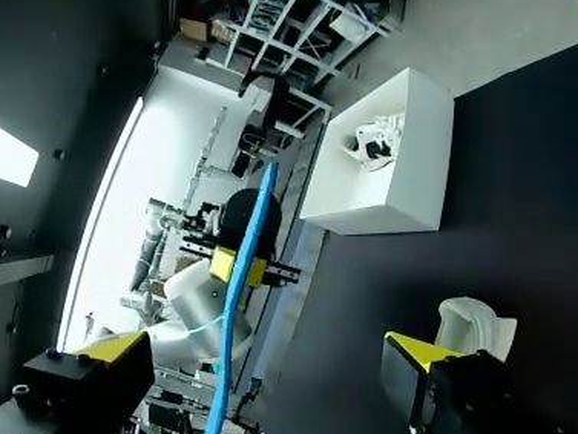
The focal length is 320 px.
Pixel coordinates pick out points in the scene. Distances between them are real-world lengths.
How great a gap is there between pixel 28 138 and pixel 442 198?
412.7 centimetres

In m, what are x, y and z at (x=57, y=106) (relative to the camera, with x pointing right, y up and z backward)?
(-2.960, 1.453, -3.194)

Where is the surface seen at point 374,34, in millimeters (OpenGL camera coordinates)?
(1023, 2108, -3219)

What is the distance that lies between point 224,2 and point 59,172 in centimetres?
337.5

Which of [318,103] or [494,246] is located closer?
[494,246]

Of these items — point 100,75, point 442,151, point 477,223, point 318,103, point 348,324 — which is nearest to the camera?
point 477,223

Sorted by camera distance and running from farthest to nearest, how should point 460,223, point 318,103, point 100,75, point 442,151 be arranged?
1. point 100,75
2. point 318,103
3. point 442,151
4. point 460,223

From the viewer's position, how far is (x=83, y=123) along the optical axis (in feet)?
13.228

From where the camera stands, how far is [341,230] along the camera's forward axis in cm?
86.4

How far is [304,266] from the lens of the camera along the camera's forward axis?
1.084 metres

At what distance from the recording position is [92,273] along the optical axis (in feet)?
13.272

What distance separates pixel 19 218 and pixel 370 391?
4475 mm

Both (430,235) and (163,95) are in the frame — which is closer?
(430,235)

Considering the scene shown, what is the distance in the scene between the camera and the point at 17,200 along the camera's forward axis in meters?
2.959

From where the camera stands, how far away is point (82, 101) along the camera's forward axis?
380.7 cm

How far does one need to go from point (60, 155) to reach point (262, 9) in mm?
3453

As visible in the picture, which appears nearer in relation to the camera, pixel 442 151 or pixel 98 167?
pixel 442 151

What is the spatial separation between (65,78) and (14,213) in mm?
1840

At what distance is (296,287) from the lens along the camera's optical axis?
3.556 ft

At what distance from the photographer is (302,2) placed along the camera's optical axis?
132.37 inches

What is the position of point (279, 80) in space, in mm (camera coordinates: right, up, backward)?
(-93, 1625, -3599)

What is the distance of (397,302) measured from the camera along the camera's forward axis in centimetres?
60.1

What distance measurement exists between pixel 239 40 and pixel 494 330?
16.023ft
